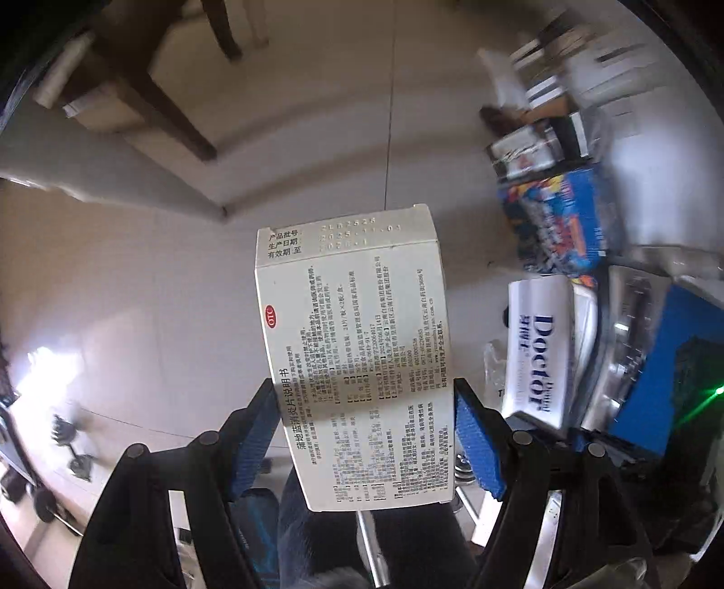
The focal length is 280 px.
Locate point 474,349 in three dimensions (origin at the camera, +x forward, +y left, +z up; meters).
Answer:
(0.770, -0.326, -0.118)

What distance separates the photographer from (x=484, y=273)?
0.733 metres

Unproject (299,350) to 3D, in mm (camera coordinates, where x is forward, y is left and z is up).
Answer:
(100, 24, -15)

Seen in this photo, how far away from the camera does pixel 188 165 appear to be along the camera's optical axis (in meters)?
0.540

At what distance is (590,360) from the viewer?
0.356m

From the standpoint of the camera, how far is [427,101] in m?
0.615

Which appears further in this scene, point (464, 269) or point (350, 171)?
point (464, 269)

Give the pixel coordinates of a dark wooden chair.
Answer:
(150, 91)

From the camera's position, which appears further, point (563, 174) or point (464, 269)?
point (464, 269)

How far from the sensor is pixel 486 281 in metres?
0.738

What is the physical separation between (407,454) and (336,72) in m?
0.851

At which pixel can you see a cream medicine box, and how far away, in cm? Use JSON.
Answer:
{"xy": [357, 344], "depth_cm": 9.9}

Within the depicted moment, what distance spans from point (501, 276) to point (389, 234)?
0.761 m

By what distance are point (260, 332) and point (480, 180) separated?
2.387 ft

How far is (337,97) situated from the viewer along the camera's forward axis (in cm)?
57.6

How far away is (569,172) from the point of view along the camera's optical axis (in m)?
0.422

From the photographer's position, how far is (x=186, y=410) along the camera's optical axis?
2.119 ft

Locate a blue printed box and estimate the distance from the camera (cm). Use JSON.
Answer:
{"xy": [556, 222], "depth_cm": 53.1}

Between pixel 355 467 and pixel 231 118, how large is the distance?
2.586 ft
